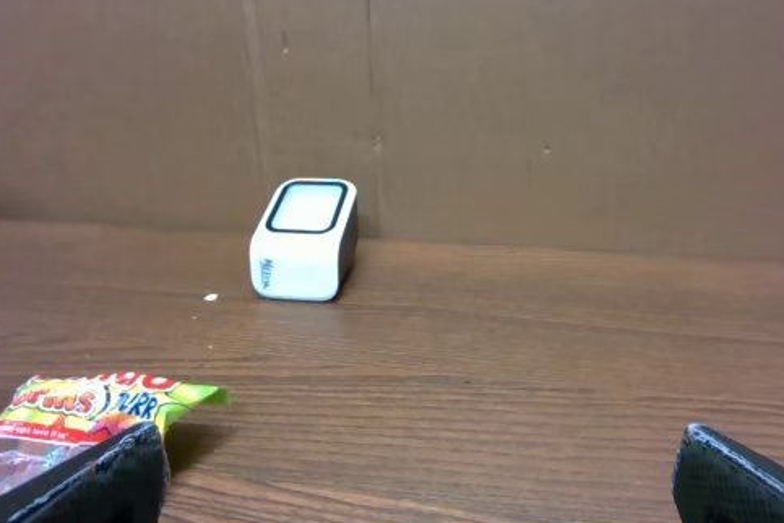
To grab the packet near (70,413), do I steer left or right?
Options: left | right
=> left
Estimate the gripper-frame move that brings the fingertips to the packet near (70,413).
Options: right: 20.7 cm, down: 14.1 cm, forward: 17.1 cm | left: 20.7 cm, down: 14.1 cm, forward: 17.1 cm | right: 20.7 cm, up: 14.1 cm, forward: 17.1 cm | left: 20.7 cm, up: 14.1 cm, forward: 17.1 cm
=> left: 20.7 cm, down: 14.1 cm, forward: 17.1 cm
